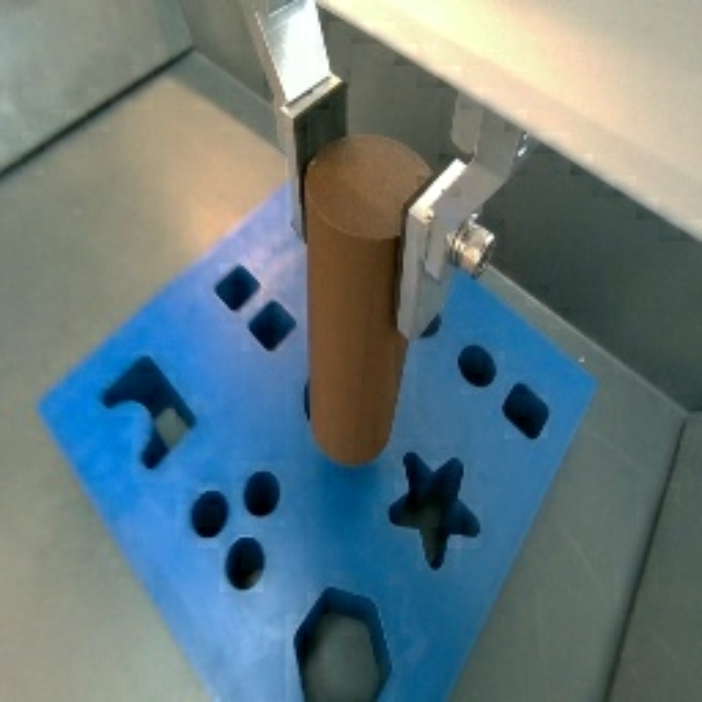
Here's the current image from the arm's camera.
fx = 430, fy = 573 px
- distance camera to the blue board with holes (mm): 283
